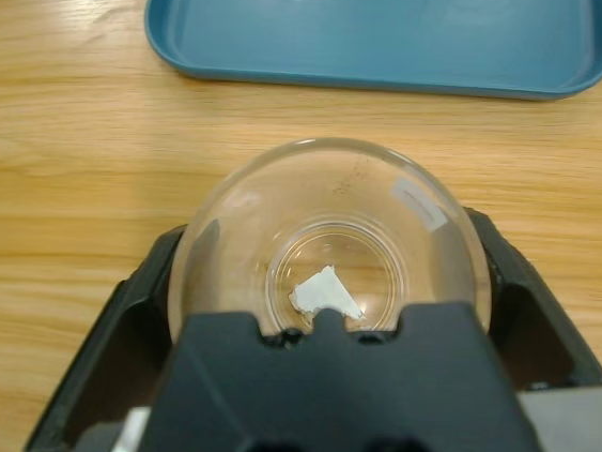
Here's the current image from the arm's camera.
what is distance of the teal tray at column 385, row 26 to the camera

Its depth is about 17.0 centimeters.

what is distance of the point at column 428, row 349 to the camera

Its depth is about 4.7 centimeters.

what is distance of the point at column 138, row 155 to the camera

Its depth is about 17.7 centimeters.

what is distance of the point at column 469, row 136 to the camera

Its depth is about 15.6 centimeters.

what is distance of the point at column 477, row 219 to the camera

Its depth is about 9.7 centimeters.

what is distance of the point at column 172, row 104 to the camera

Its depth is about 18.0 centimeters.

